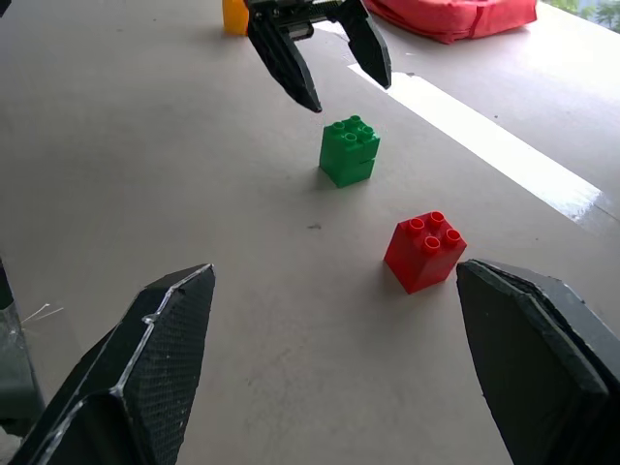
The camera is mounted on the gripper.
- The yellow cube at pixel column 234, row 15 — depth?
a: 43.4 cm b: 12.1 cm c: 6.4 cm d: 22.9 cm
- a: 43.4 cm
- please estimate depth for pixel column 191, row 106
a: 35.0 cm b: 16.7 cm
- a: 35.0 cm
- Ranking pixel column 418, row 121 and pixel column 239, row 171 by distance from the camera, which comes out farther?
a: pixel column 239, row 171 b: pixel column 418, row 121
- b: pixel column 418, row 121
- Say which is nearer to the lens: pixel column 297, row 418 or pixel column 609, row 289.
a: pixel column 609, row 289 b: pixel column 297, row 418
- b: pixel column 297, row 418
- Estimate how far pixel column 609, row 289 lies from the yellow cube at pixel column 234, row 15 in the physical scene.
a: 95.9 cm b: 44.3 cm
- b: 44.3 cm
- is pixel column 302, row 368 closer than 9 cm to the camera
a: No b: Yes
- a: No
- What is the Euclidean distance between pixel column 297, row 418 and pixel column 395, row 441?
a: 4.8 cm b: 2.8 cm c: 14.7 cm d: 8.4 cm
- a: 4.8 cm
